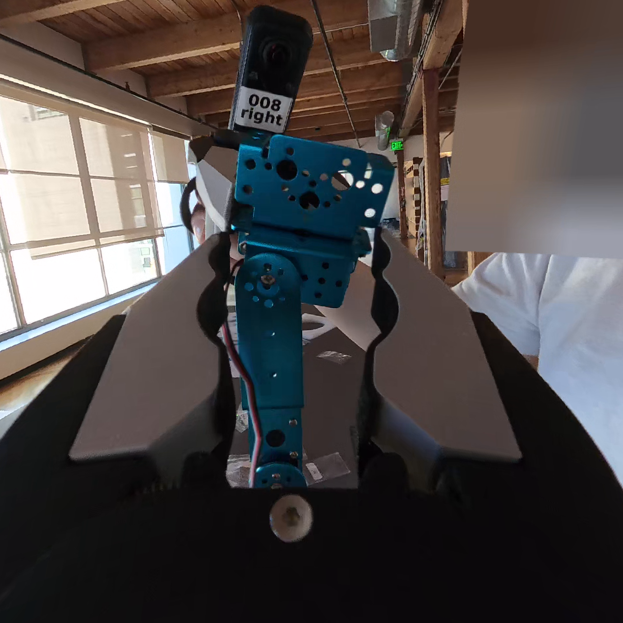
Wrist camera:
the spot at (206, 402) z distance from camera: 0.07 m.
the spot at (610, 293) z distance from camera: 0.26 m.
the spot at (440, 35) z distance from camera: 3.34 m.
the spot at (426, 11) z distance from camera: 3.32 m.
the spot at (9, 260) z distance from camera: 3.56 m.
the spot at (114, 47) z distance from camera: 3.79 m.
